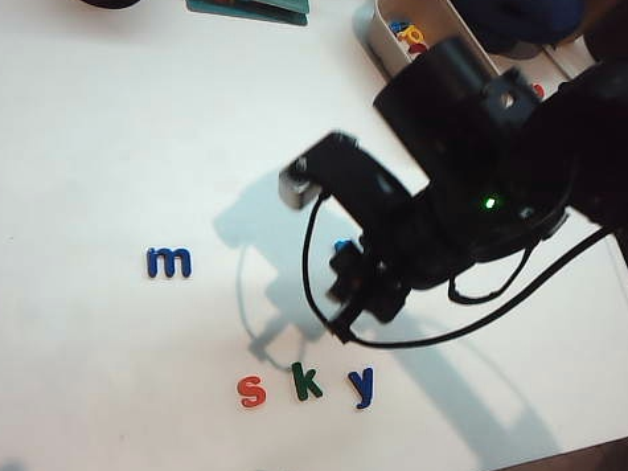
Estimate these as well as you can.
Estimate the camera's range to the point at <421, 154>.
about 0.324 m

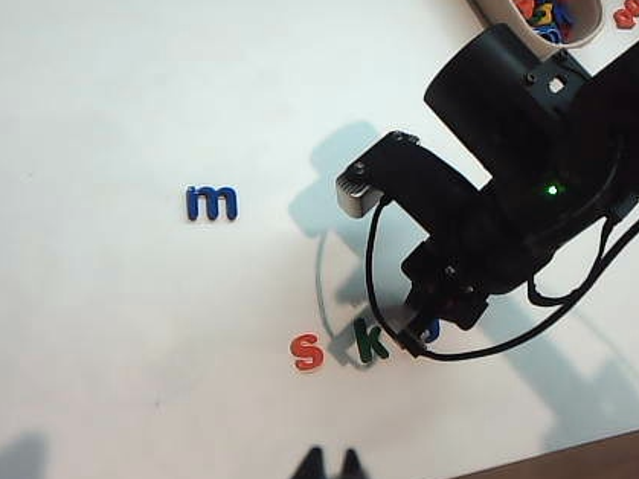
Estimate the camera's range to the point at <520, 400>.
about 0.527 m

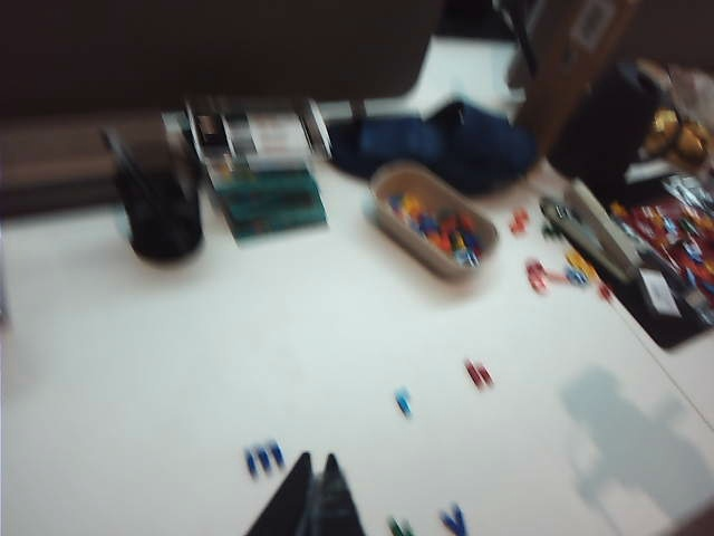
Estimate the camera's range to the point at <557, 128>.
about 0.807 m

